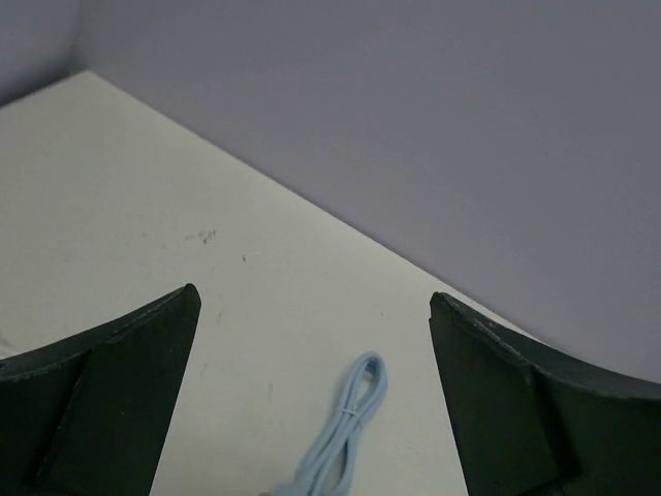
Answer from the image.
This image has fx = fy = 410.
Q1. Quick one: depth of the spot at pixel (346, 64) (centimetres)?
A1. 49.2 cm or so.

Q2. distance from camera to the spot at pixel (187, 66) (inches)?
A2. 20.5 in from the camera.

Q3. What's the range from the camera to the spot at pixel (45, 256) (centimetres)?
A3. The camera is 34.8 cm from the spot at pixel (45, 256).

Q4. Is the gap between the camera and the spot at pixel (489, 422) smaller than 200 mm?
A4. yes

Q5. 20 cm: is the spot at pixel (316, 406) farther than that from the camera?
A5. yes

